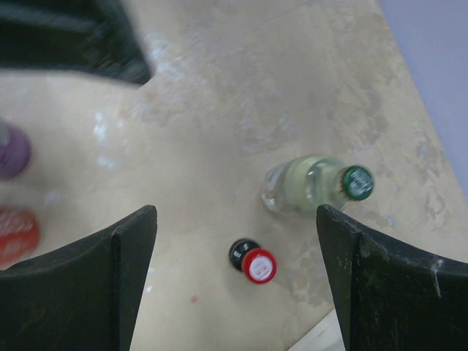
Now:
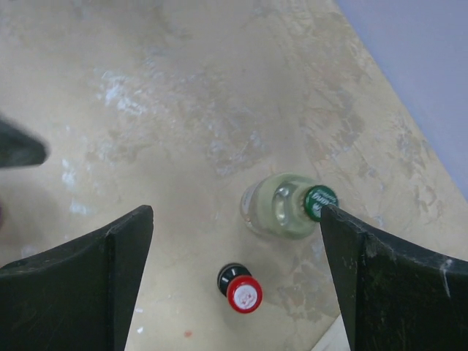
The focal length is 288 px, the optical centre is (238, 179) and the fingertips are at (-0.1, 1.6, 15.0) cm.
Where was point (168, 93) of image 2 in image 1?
[207, 64]
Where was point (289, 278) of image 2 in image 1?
[297, 261]
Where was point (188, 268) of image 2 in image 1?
[202, 236]
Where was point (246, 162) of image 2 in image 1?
[272, 144]
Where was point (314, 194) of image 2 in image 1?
[352, 173]
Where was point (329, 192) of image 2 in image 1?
[368, 173]
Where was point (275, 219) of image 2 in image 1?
[304, 197]
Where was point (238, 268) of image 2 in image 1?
[251, 243]
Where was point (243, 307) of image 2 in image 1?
[257, 278]
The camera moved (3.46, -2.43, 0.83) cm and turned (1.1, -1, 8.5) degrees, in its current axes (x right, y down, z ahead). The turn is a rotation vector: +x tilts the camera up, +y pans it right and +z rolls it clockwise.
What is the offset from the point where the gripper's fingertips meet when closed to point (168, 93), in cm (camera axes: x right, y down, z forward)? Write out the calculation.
Match in image 1: (207, 64)
Lens distortion: small
Without the rotation = (207, 64) rotated by (-1.1, 1, -8.5) degrees = (196, 76)
Shift in x = 196 − 168 = 28 px
Pixels from centre = 196 − 238 = -42 px
Depth = (focal length × move right − pixels from centre × move ahead) / shift = (288 × 3.46 − (-42) × 0.83) / 28 = (996.48 − (-34.86)) / 28 = 1031.34 / 28 = 36.8 cm
Right of the camera = (x − centre x) × depth / focal length = (168 − 238) × 36.8 / 288 = -8.9 cm
Down from the camera = (y − centre y) × depth / focal length = (93 − 179) × 36.8 / 288 = -11.0 cm
Offset = (right, down, depth) − fingertips = (-8.9, -11.0, 36.8) − (-0.1, 1.6, 15.0) = (-8.8, -12.6, 21.8) cm
Between the fingers? no
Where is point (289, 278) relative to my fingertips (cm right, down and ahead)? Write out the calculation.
Match in image 1: (297, 261)
Lens distortion: small
Without the rotation = (297, 261) rotated by (-1.1, 1, -8.5) degrees = (315, 257)
Shift in x = 315 − 289 = 26 px
Pixels from centre = 315 − 238 = 77 px
Depth = (focal length × move right − pixels from centre × move ahead) / shift = (288 × 3.46 − 77 × 0.83) / 26 = (996.48 − 63.91) / 26 = 932.57 / 26 = 35.9 cm
Right of the camera = (x − centre x) × depth / focal length = (289 − 238) × 35.9 / 288 = 6.4 cm
Down from the camera = (y − centre y) × depth / focal length = (278 − 179) × 35.9 / 288 = 12.3 cm
Offset = (right, down, depth) − fingertips = (6.4, 12.3, 35.9) − (-0.1, 1.6, 15.0) = (6.5, 10.7, 20.9) cm
Between the fingers? no
